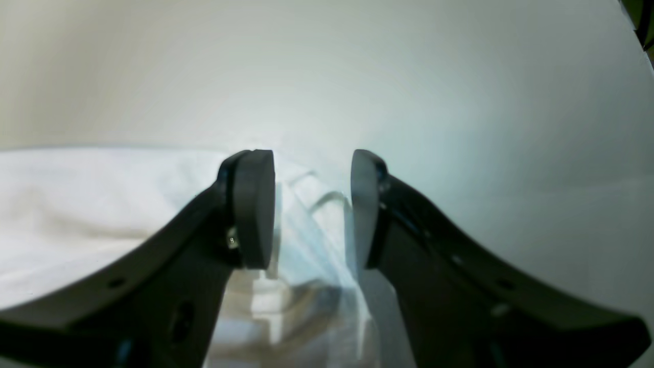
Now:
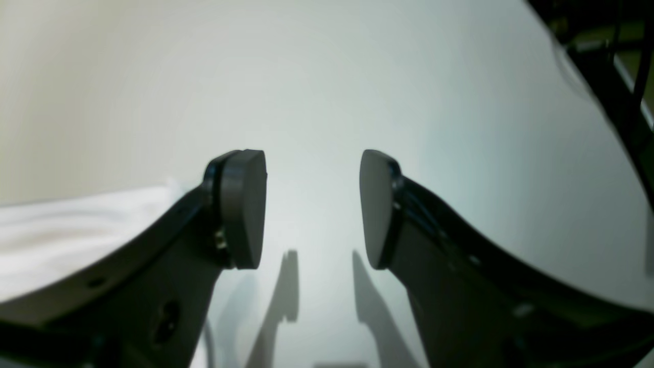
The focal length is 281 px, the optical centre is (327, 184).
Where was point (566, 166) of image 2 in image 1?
[591, 34]
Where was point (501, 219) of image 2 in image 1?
[510, 84]
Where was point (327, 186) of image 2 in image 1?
[311, 32]
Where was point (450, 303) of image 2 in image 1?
on the gripper
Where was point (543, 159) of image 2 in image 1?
[567, 24]
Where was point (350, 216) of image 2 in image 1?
[337, 70]
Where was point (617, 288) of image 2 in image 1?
[621, 164]
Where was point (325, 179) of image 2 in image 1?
[309, 23]
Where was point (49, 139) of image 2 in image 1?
out of view
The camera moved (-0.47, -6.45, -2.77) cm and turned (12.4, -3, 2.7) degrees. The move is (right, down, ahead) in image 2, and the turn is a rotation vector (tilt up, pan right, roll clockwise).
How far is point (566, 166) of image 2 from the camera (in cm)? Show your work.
Same point in image 1: (591, 34)
Lens distortion: small
Without the rotation = (591, 34) rotated by (-12.4, 3, -2.7) degrees = (588, 88)
Parallax in y = 88 − 166 = -78 px
Pixels from centre = 88 − 184 = -96 px
Depth = (focal length × move down − pixels from centre × move ahead) / parallax = (281 × (-6.45) − (-96) × (-2.77)) / (-78) = (-1812.45 − 265.92) / (-78) = -2078.37 / (-78) = 26.6 cm
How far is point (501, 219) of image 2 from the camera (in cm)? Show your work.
Same point in image 1: (510, 84)
Lens distortion: small
Without the rotation = (510, 84) rotated by (-12.4, 3, -2.7) degrees = (517, 138)
Parallax in y = 138 − 219 = -81 px
Pixels from centre = 138 − 184 = -46 px
Depth = (focal length × move down − pixels from centre × move ahead) / parallax = (281 × (-6.45) − (-46) × (-2.77)) / (-81) = (-1812.45 − 127.42) / (-81) = -1939.87 / (-81) = 23.9 cm
